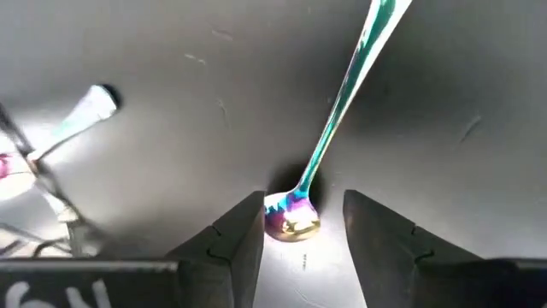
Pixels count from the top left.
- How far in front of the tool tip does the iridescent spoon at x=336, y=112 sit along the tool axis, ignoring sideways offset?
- The iridescent spoon at x=336, y=112 is 31 millimeters ahead.
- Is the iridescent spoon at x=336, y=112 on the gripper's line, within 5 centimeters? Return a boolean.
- true
